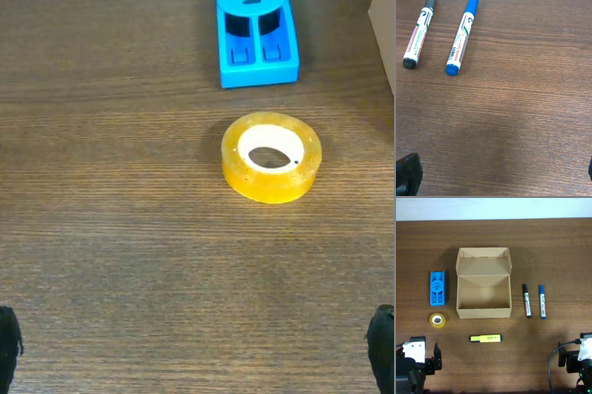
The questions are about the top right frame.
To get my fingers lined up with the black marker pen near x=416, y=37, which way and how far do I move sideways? Approximately 12 cm left.
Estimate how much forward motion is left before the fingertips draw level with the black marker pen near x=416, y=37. 17 cm more.
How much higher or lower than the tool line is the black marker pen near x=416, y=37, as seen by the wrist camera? A correction of 5 cm up.
